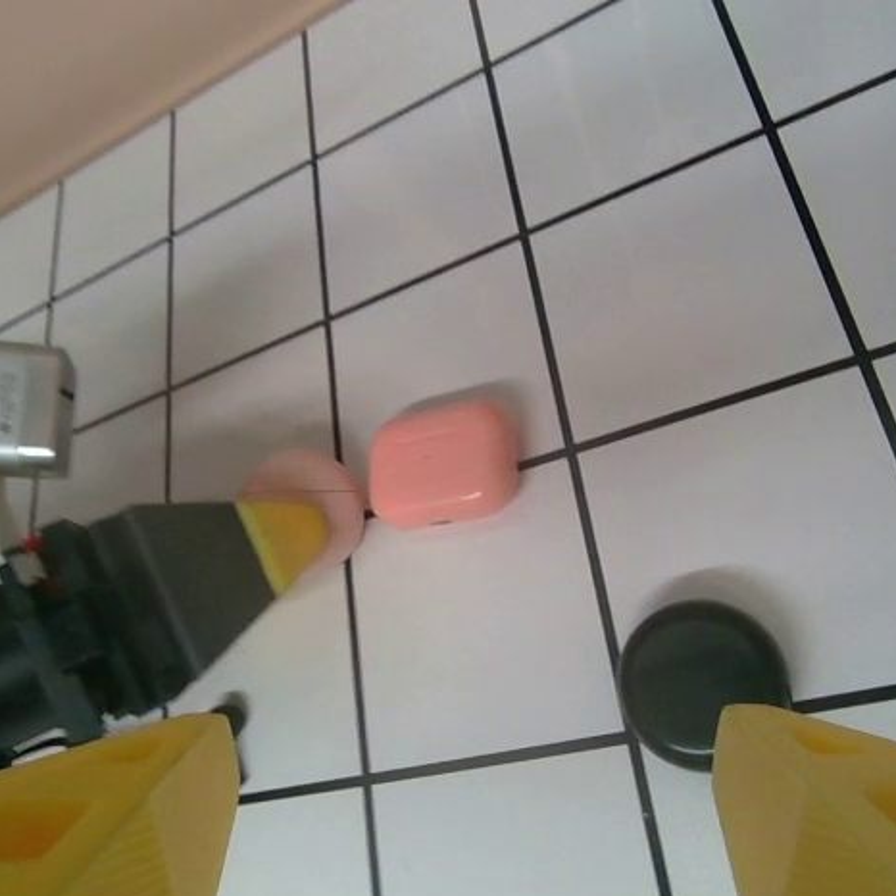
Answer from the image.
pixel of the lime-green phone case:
can't see any lime-green phone case
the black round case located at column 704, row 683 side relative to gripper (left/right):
right
